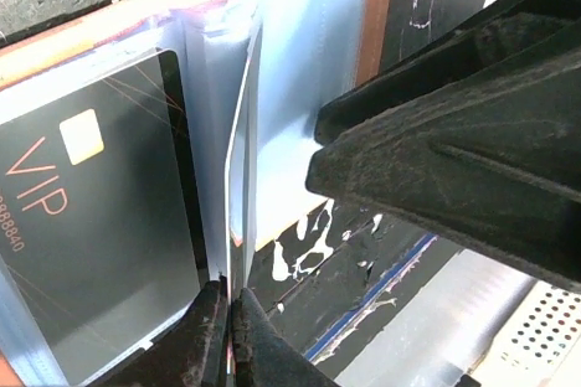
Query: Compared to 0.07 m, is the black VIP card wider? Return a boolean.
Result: false
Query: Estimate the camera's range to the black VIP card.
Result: approximately 0.120 m
